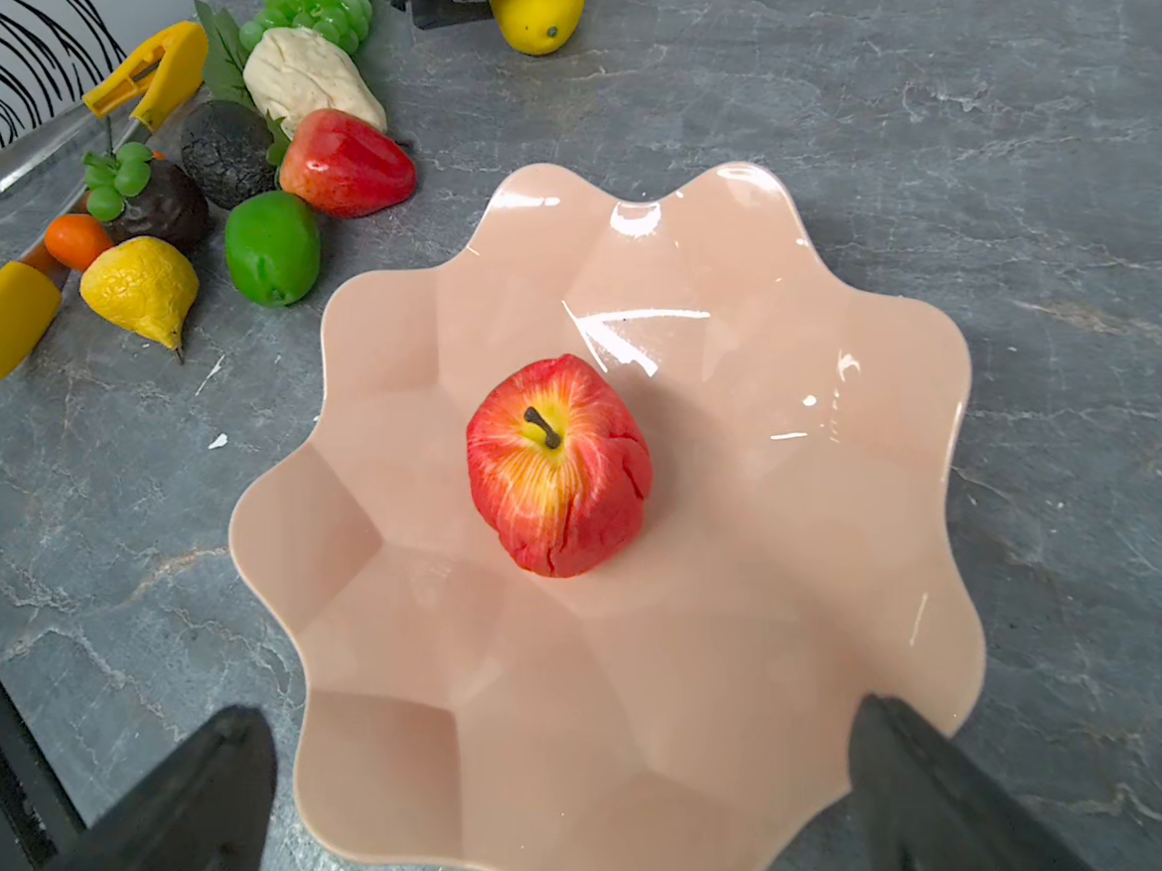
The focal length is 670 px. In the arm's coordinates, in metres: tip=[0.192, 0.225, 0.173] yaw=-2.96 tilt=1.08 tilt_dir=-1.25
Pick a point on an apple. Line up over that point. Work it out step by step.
Apple: pixel (555, 468)
Spot straight below the gripper: (661, 785)
Offset right in the image ~ -0.023 m
Offset up in the image ~ 0.081 m
Image right, in the arm's axes = (cos(yaw), sin(yaw)) = (cos(-2.96), sin(-2.96)) = (-0.984, -0.181)
Image up, in the arm's axes = (-sin(yaw), cos(yaw)) = (0.181, -0.984)
Move = offset right * image right + offset up * image up = -0.023 * (-0.984, -0.181) + 0.081 * (0.181, -0.984) = (0.037, -0.076) m
Target = tip + move = (0.192, 0.225) + (0.037, -0.076) = (0.229, 0.149) m
Distance to move = sqrt(0.037**2 + (-0.076)**2) = 0.085 m
Lined up already (within 0.02 m)? 0.085 >= 0.02, so no
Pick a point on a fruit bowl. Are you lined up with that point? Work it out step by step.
Fruit bowl: pixel (901, 391)
Spot straight below the gripper: (661, 785)
Offset right in the image ~ 0.091 m
Offset up in the image ~ 0.102 m
Image right, in the arm's axes = (cos(yaw), sin(yaw)) = (cos(-2.96), sin(-2.96)) = (-0.984, -0.181)
Image up, in the arm's axes = (-sin(yaw), cos(yaw)) = (0.181, -0.984)
Move = offset right * image right + offset up * image up = 0.091 * (-0.984, -0.181) + 0.102 * (0.181, -0.984) = (-0.071, -0.117) m
Target = tip + move = (0.192, 0.225) + (-0.071, -0.117) = (0.121, 0.108) m
Distance to move = sqrt((-0.071)**2 + (-0.117)**2) = 0.137 m
Lined up (within 0.02 m)? 0.137 >= 0.02, so no
